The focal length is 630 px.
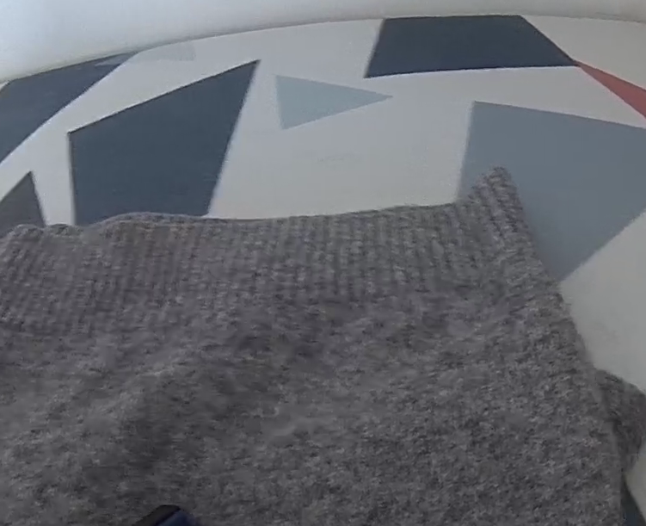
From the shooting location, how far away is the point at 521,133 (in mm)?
267

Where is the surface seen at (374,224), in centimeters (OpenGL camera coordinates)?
(1.8, 1.3, -22.3)

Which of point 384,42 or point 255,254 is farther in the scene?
point 384,42

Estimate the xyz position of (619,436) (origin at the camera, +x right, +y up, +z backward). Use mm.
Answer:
(78, -44, -154)

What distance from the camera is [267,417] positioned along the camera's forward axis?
170 millimetres

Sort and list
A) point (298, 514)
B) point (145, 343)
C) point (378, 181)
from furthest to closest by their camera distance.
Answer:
point (378, 181)
point (145, 343)
point (298, 514)

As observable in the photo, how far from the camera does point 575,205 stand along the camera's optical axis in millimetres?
230

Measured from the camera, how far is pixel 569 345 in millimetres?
170

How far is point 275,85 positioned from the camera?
1.075 feet

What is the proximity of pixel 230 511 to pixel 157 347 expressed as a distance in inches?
2.50

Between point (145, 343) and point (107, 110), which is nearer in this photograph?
point (145, 343)

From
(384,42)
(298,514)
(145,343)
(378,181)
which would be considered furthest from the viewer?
(384,42)

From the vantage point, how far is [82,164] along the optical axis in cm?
30.8

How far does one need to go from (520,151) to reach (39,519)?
22.1cm

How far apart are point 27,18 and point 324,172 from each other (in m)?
0.282

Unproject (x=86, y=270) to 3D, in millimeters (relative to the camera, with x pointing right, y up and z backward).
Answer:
(-86, -1, -226)

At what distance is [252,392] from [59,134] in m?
0.235

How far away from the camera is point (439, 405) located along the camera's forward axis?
0.165 metres

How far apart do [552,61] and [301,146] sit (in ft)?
0.457

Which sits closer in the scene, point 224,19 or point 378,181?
point 378,181

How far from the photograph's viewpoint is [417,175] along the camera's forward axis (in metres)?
0.257

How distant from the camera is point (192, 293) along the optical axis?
0.212 m
